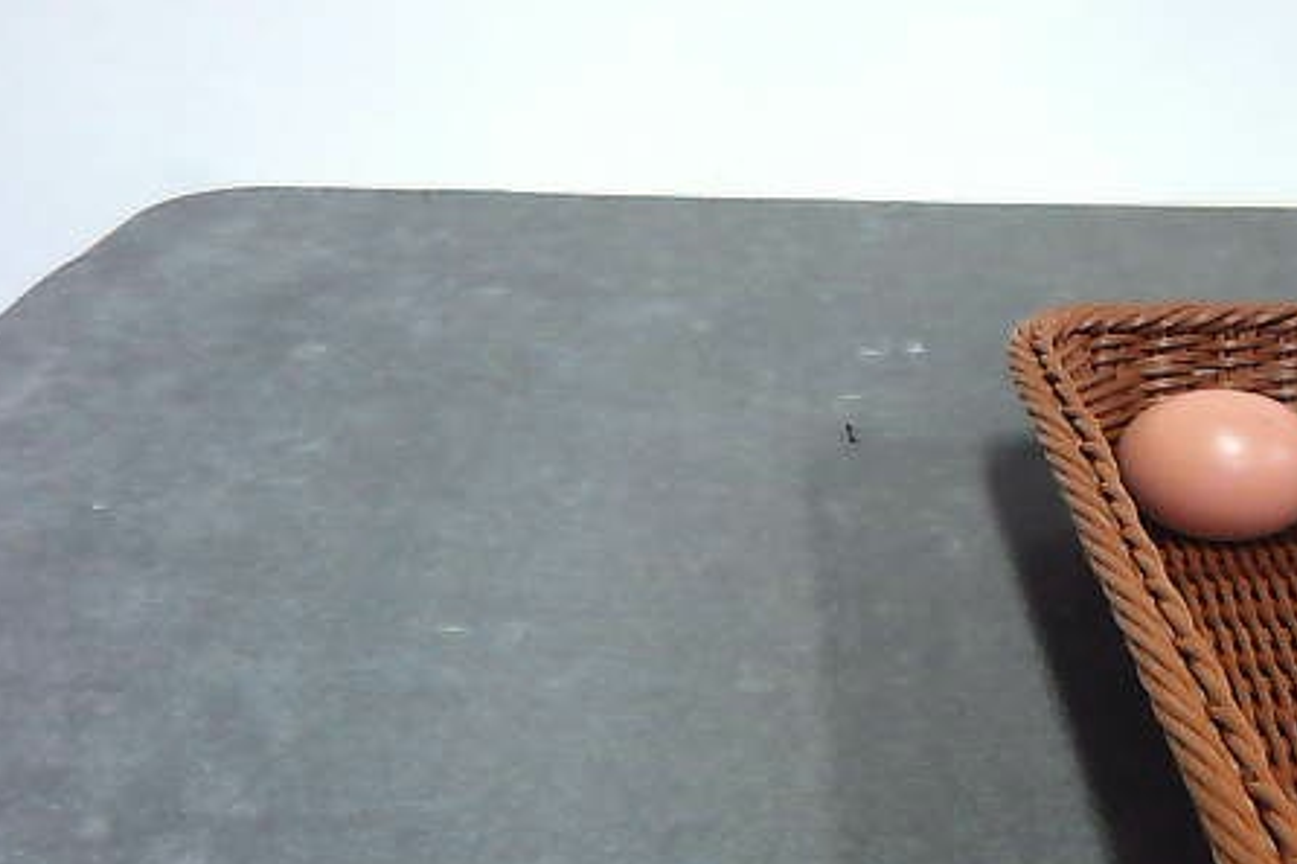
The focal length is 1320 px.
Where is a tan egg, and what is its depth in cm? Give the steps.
Location: (1225, 466)
Edge pixels: (1222, 391), (1222, 539)
Apparent span = 539 - 391 = 148 px
Actual span: about 4.3 cm
Depth = focal length * actual span / apparent span = 1320 * 4.3 / 148 = 38.4 cm
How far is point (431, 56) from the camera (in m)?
0.68
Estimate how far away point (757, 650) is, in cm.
36.6
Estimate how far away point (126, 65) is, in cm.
67.2
